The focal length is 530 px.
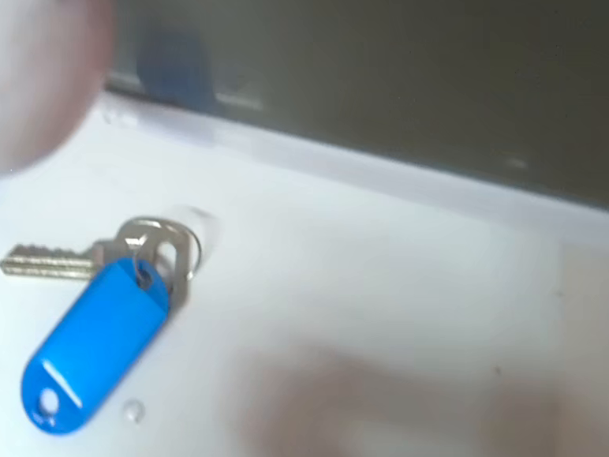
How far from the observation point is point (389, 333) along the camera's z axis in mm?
145

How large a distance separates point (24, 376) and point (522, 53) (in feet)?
0.416

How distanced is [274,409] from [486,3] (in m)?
0.107

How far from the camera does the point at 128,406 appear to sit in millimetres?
138

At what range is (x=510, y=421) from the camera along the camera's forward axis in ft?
0.473

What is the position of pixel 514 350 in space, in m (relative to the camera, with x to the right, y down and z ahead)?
(0.046, 0.026, 0.146)

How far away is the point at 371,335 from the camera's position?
0.474 feet

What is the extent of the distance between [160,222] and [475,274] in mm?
80

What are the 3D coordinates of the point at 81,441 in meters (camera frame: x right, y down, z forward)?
(-0.060, 0.054, 0.136)

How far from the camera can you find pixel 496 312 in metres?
0.147

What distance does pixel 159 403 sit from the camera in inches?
5.48

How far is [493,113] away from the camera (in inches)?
2.80

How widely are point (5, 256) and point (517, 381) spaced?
136 mm

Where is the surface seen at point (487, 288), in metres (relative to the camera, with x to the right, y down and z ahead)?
(0.041, 0.013, 0.147)

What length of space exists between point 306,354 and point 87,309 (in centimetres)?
5.7

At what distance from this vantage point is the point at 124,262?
5.30 inches

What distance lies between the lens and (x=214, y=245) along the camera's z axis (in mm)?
145
